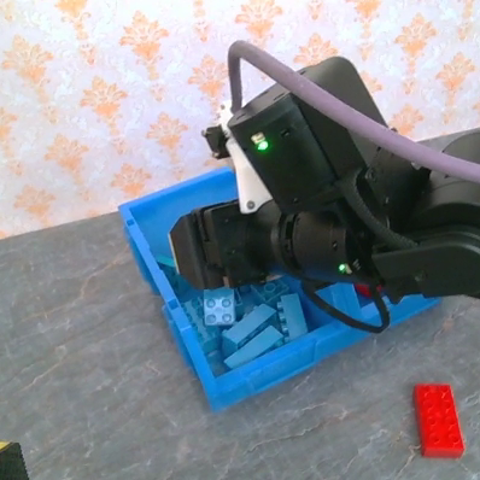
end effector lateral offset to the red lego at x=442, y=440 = 15.9 centimeters to the right
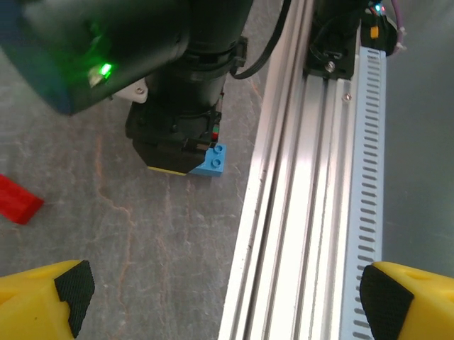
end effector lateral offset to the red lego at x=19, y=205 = 21.9 centimeters to the left
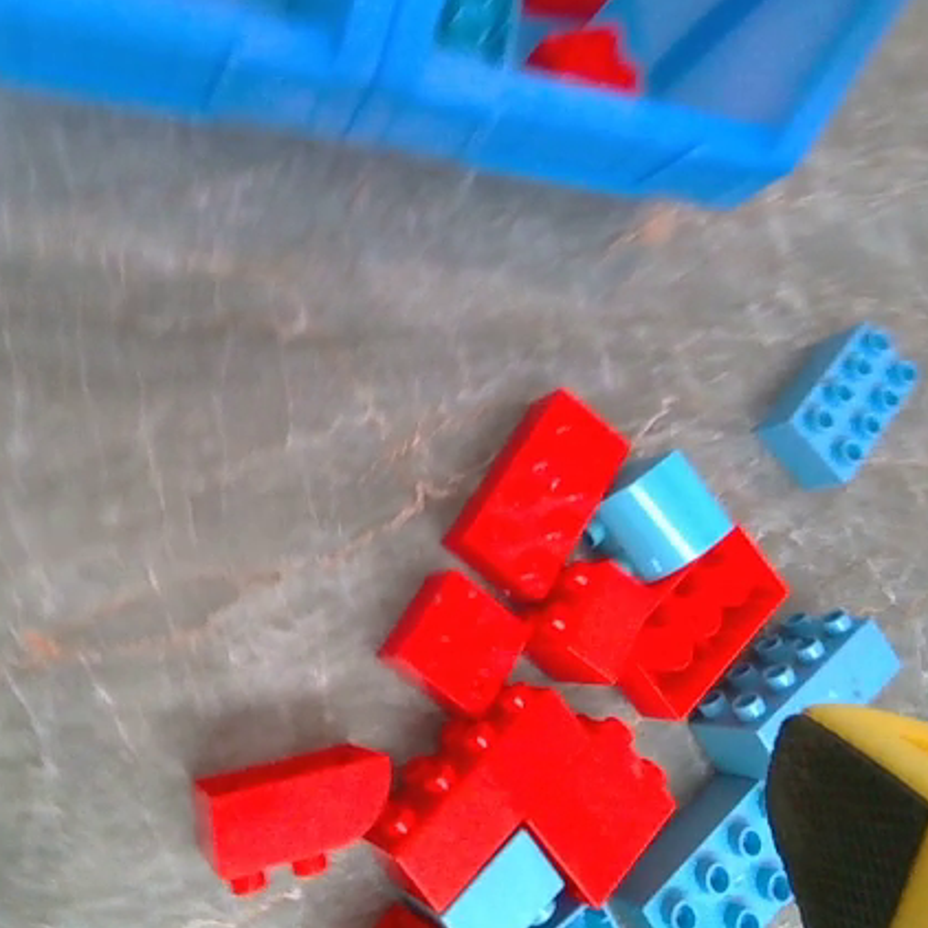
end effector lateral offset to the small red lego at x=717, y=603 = 11.8 centimeters to the right
